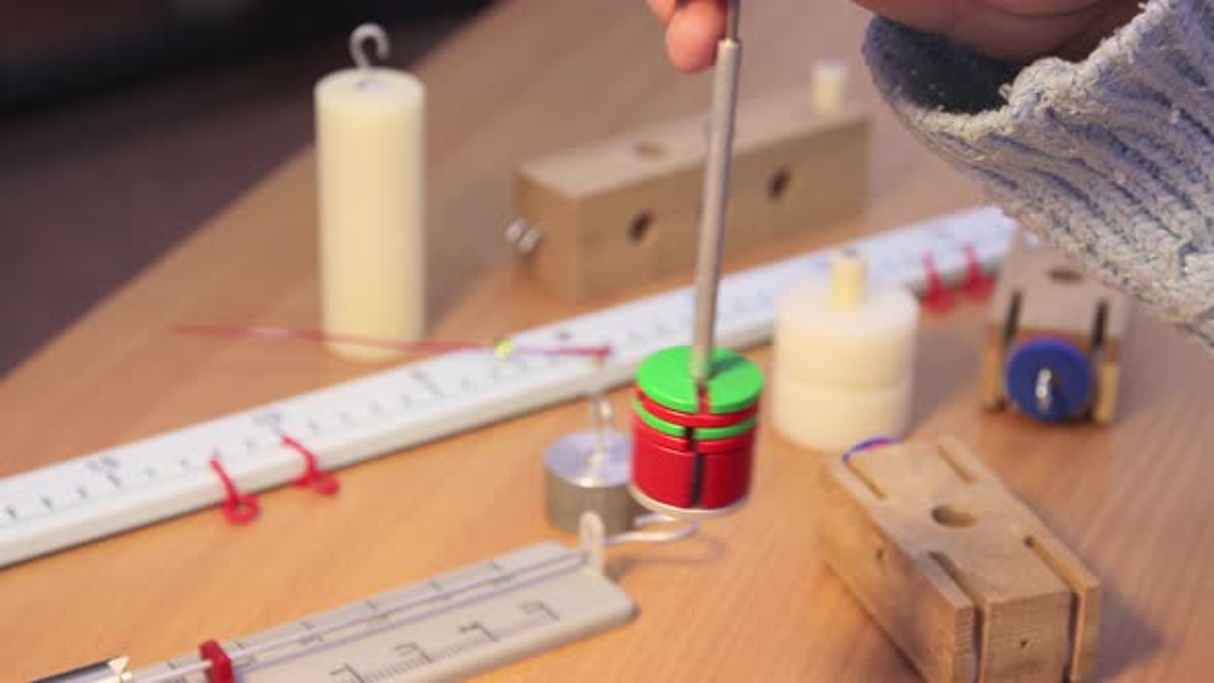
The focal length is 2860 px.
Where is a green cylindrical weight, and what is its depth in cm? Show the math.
Location: (684, 391)
Opposite edges: (636, 375), (762, 385)
Apparent size = √((762 − 636)² + (385 − 375)²) = 126 px
Real size ≈ 2.8 cm
Distance = focal length × real size / apparent size = 2860 × 2.8 / 126 = 63.6 cm
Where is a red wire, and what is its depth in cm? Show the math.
Location: (387, 342)
Opposite edges: (173, 330), (610, 354)
Apparent size = √((610 − 173)² + (354 − 330)²) = 438 px
Real size ≈ 12.9 cm
Distance = focal length × real size / apparent size = 2860 × 12.9 / 438 = 84.2 cm
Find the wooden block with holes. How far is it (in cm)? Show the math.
Location: (665, 186)
Opposite edges: (533, 235), (867, 145)
Apparent size = √((867 − 533)² + (235 − 145)²) = 346 px
Real size ≈ 10.6 cm
Distance = focal length × real size / apparent size = 2860 × 10.6 / 346 = 87.6 cm
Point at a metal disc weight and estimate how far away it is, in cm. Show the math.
Location: (591, 480)
Opposite edges: (577, 433), (608, 533)
Apparent size = √((608 − 577)² + (533 − 433)²) = 105 px
Real size ≈ 2.8 cm
Distance = focal length × real size / apparent size = 2860 × 2.8 / 105 = 76.3 cm
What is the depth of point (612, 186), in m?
0.85
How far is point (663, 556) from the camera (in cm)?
74.4
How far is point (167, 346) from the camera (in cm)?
83.3
